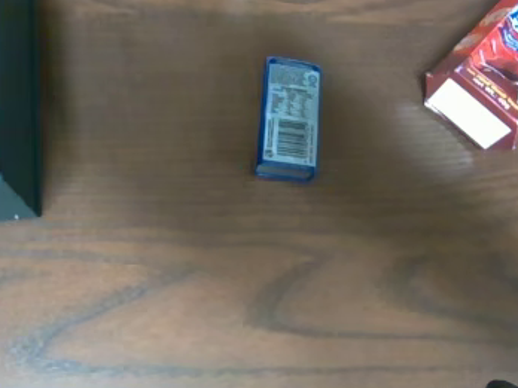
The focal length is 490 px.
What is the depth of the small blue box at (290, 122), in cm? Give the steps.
Physical size ≈ 7.9 cm
Edge pixels: (285, 178), (296, 62)
Size in the image = √((296 − 285)² + (178 − 62)²) = 117 px
Distance from the camera = focal length × physical size / size in the image = 490 × 7.9 / 117 = 33.1 cm
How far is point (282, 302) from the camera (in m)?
0.309
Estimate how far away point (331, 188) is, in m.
0.331
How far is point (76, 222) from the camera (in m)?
0.298
